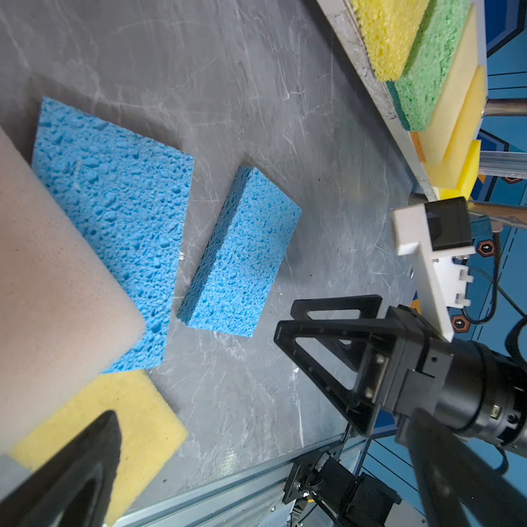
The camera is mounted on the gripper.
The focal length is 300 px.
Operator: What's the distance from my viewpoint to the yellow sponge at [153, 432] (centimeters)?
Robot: Estimated at 21.0 cm.
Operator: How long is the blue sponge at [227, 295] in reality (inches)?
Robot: My estimate is 4.7 in.
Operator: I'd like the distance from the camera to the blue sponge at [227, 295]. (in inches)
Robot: 9.3 in, roughly.
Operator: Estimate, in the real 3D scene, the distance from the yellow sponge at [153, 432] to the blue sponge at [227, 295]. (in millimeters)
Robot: Close to 104 mm.
